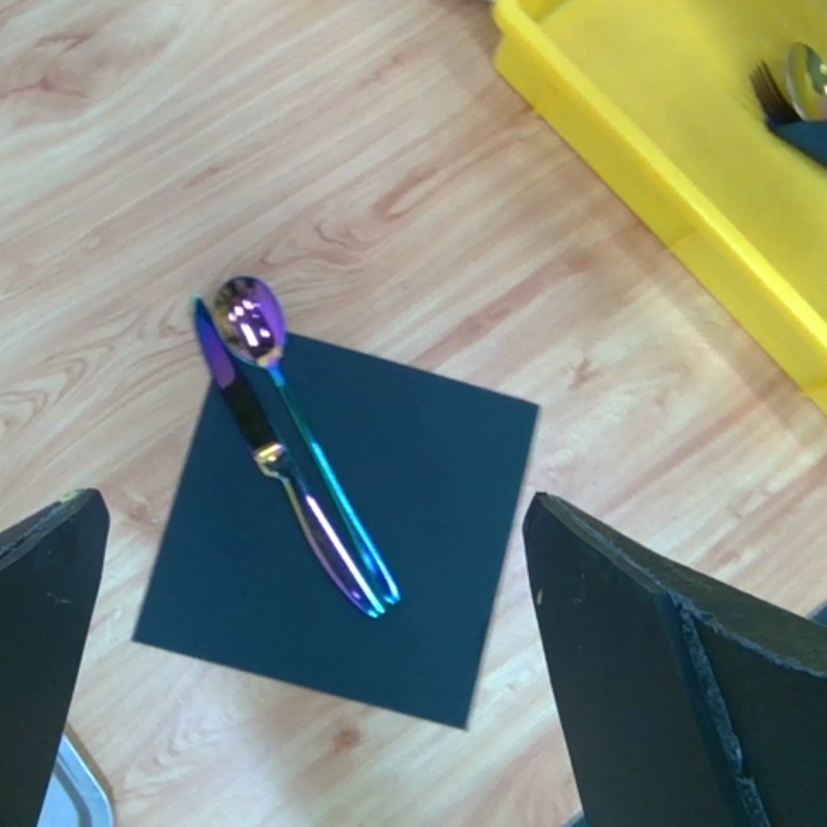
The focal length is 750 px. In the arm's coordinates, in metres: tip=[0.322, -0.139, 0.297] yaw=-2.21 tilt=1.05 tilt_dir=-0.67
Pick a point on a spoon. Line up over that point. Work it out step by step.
Spoon: pixel (252, 319)
Spot straight below the gripper: (287, 538)
Offset right in the picture ≈ -0.023 m
Offset up in the picture ≈ 0.123 m
Picture right, in the arm's axes = (cos(yaw), sin(yaw)) = (cos(-2.21), sin(-2.21)) = (-0.597, -0.803)
Picture up, in the arm's axes = (-sin(yaw), cos(yaw)) = (0.803, -0.597)
Move = offset right × picture right + offset up × picture up = -0.023 × (-0.597, -0.803) + 0.123 × (0.803, -0.597) = (0.113, -0.055) m
Goal = tip + move = (0.322, -0.139) + (0.113, -0.055) = (0.435, -0.194) m
Distance to move = √(0.113² + (-0.055)²) = 0.126 m
Lined up before the move (within 0.02 m)? 0.126 ≥ 0.02, so no
